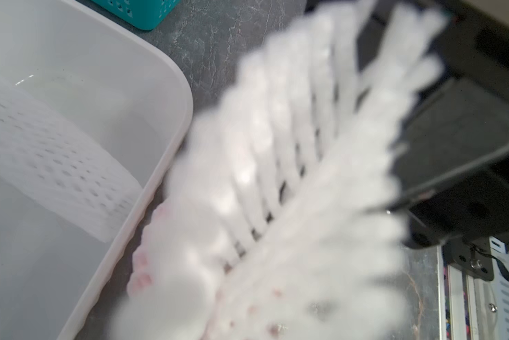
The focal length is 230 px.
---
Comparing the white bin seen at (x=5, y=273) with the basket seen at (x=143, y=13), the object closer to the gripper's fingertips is the white bin.
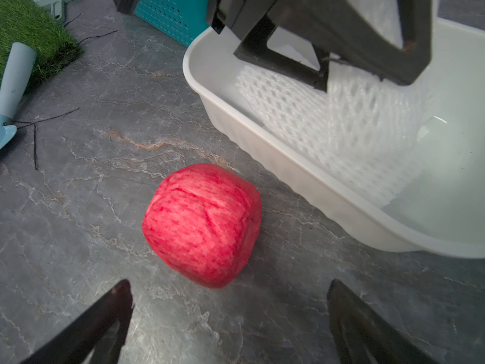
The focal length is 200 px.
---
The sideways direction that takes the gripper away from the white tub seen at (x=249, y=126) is left.
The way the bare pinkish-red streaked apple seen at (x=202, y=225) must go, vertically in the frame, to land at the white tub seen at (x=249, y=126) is up.
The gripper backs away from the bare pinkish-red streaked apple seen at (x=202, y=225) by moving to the right.
